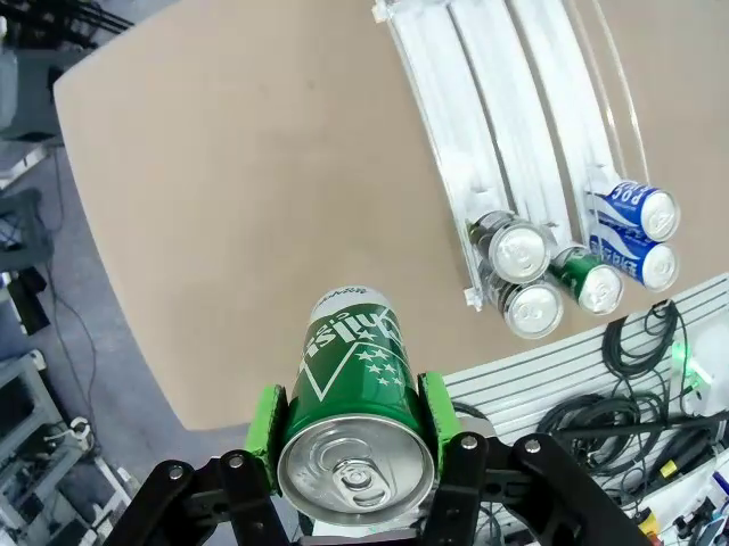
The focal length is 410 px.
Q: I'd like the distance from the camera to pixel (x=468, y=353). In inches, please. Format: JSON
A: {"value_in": 20.9}
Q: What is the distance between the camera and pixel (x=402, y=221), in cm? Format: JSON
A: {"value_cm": 48.5}
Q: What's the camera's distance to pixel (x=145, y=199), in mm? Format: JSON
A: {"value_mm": 494}
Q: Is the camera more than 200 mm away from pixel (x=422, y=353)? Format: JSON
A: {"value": true}
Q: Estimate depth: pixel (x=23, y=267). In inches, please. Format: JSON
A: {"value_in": 55.2}
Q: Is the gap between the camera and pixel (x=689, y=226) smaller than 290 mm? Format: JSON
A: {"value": false}
